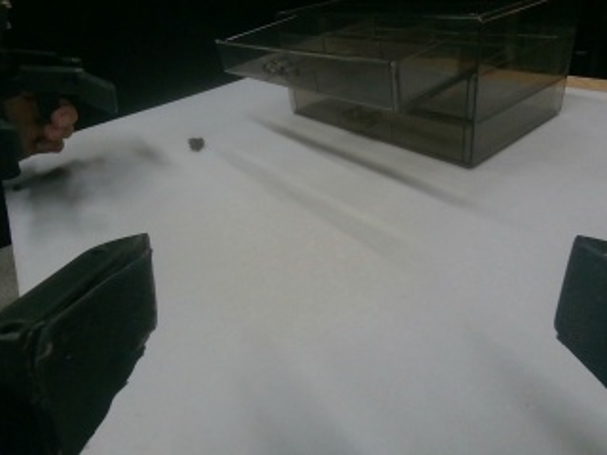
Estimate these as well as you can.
Q1. Determine whether the spot at pixel (558, 256) is located at a distance greater than 10 cm from the camera. (Y/N)
A1. Y

Q2. Determine whether the spot at pixel (105, 232) is located at a distance greater than 14 cm from the camera. (Y/N)
A2. Y

Q3. Determine whether the spot at pixel (384, 42) is located at a distance greater than 50 cm from the camera. (Y/N)
A3. N

Q4. Determine whether the spot at pixel (44, 177) is located at a distance greater than 24 cm from the camera. (Y/N)
A4. Y

Q5. Determine whether the spot at pixel (454, 71) is located at a distance greater than 13 cm from the camera. (Y/N)
A5. Y

Q6. Determine whether the spot at pixel (198, 423) is located at a distance greater than 30 cm from the camera. (Y/N)
A6. N

